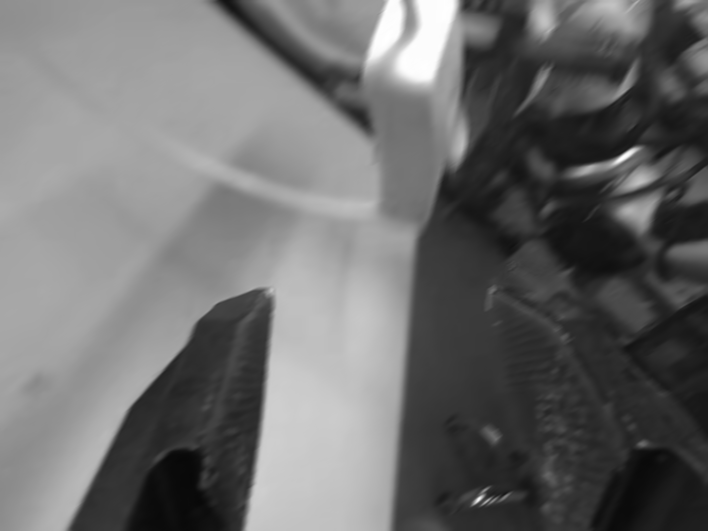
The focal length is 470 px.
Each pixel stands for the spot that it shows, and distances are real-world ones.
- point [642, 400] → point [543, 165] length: 0.289 meters.
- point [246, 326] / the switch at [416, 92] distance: 0.057 meters.
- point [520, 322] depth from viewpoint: 0.086 meters.
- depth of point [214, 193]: 0.285 meters.
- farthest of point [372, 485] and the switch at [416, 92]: Point [372, 485].
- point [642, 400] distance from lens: 0.064 meters.
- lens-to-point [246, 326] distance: 0.079 meters.
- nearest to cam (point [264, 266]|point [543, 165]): Point [264, 266].
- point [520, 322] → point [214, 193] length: 0.237 meters.
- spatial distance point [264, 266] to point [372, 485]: 0.131 meters.
